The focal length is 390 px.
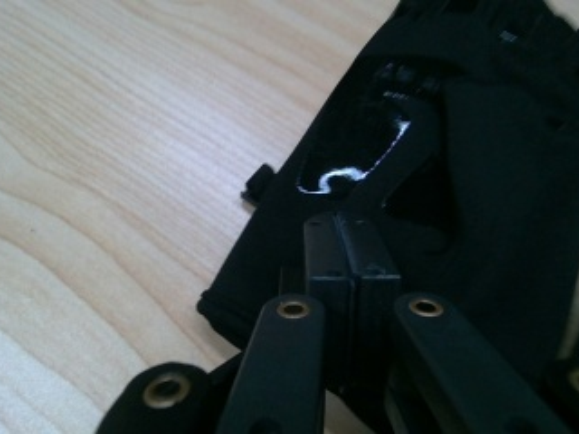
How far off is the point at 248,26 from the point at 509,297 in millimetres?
150

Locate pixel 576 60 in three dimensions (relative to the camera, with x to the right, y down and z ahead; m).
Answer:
(0.124, -0.068, 0.164)

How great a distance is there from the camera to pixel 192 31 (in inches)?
6.78

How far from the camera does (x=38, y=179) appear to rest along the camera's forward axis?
0.135 m

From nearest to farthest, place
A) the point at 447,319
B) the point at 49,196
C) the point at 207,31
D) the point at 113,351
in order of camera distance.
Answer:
the point at 447,319 → the point at 113,351 → the point at 49,196 → the point at 207,31

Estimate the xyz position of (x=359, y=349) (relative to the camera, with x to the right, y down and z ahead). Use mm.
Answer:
(13, 26, 75)

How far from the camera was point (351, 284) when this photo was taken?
0.074 metres

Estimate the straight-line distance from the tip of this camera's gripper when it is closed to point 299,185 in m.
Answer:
0.020

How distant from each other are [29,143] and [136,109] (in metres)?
0.038

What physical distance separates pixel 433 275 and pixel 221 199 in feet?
0.236

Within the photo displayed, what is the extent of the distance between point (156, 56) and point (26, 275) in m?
0.098

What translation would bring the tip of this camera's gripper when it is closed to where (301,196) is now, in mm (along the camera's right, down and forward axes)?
(-9, -13, 5)

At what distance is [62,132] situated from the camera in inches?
5.70

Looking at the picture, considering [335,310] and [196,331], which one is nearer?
[335,310]

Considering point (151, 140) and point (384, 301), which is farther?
point (151, 140)

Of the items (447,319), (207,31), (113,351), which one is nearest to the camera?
(447,319)

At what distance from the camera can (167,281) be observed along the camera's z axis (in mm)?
120

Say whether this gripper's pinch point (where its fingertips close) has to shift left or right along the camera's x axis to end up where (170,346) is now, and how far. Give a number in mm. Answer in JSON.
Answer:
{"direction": "left", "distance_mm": 46}

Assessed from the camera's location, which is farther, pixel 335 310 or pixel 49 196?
pixel 49 196

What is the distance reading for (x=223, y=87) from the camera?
0.157 metres

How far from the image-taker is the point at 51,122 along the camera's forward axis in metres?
0.147

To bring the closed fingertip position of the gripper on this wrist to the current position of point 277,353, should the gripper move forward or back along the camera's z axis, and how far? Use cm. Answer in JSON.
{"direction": "back", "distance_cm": 5.4}

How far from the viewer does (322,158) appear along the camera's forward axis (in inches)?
4.99

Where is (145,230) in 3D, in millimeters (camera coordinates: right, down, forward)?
(-46, 4, 128)

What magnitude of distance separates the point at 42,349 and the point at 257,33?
14.4 centimetres

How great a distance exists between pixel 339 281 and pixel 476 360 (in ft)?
0.087

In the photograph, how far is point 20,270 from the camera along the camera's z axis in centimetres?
12.1
